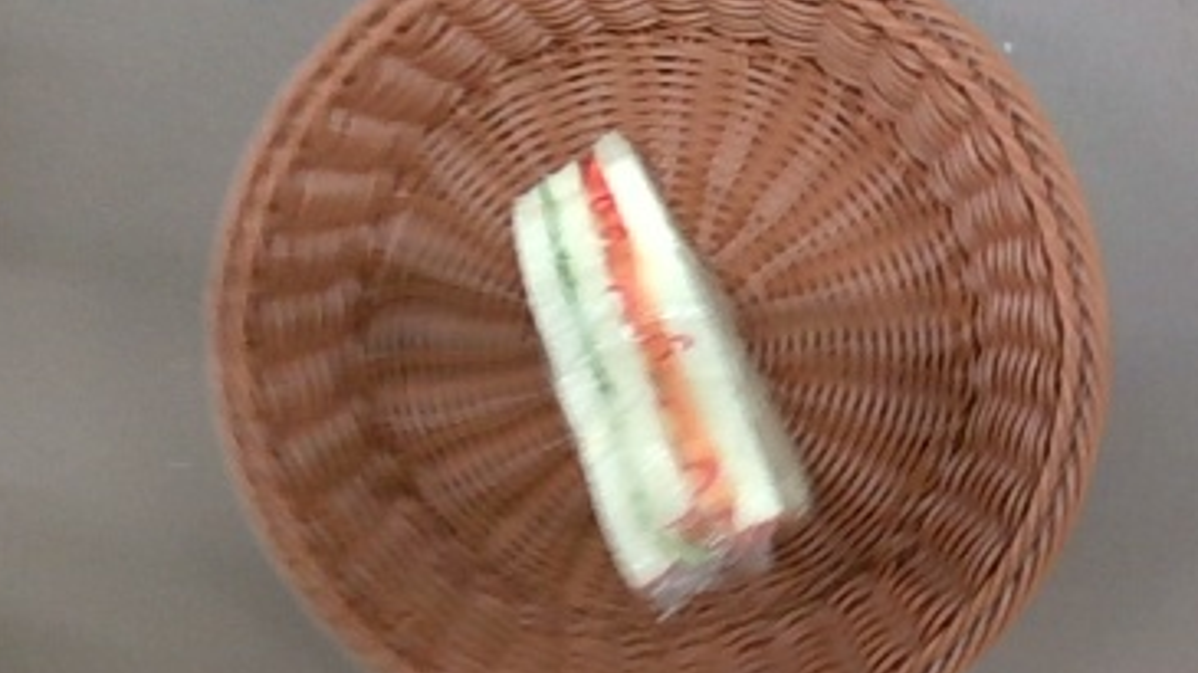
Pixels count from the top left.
- distance camera the small triangular white-bread sandwich
- 14 in
- is the small triangular white-bread sandwich over 4.3 in wide
- no
